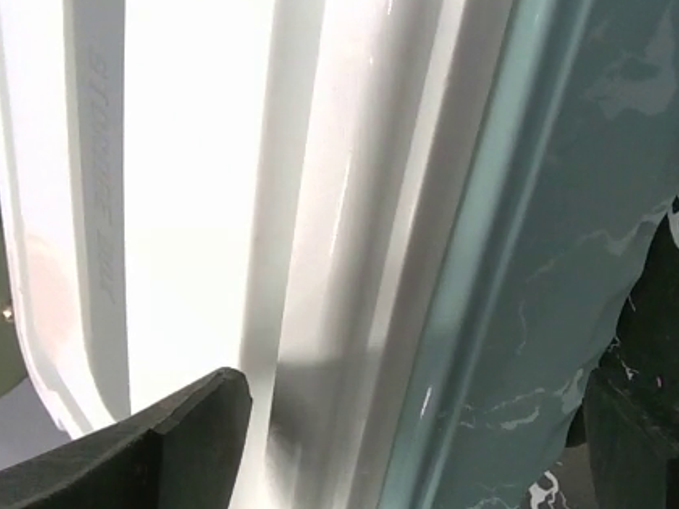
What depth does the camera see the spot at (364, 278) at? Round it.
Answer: 13 centimeters
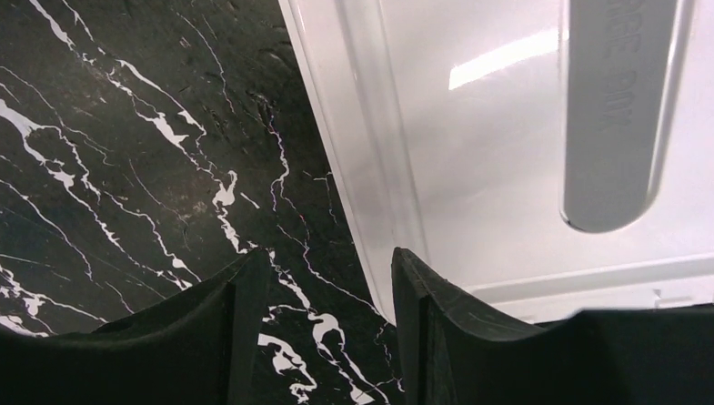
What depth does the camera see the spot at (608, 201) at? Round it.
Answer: 18 centimeters
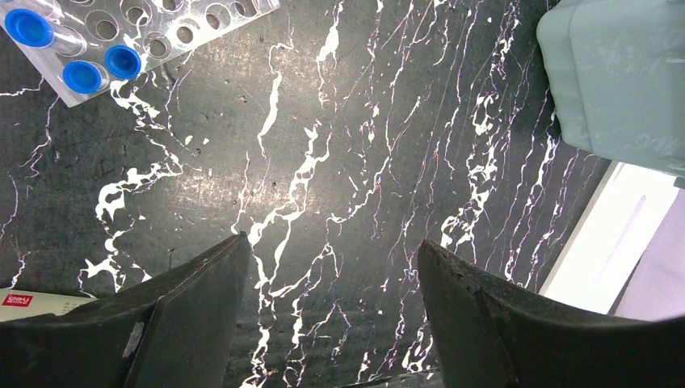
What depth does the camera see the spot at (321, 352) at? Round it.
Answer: 37 centimeters
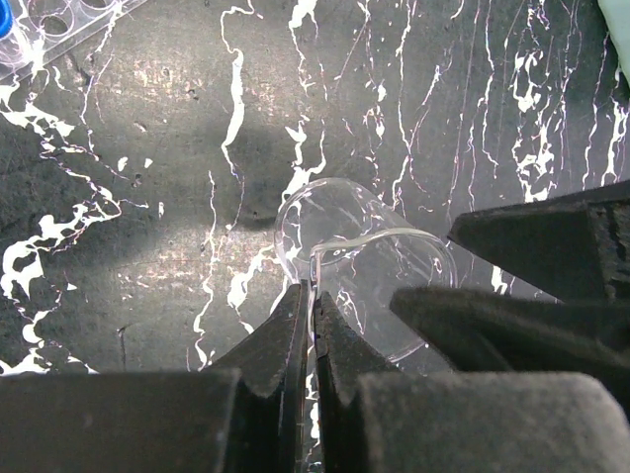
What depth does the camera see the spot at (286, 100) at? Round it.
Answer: 24 centimeters
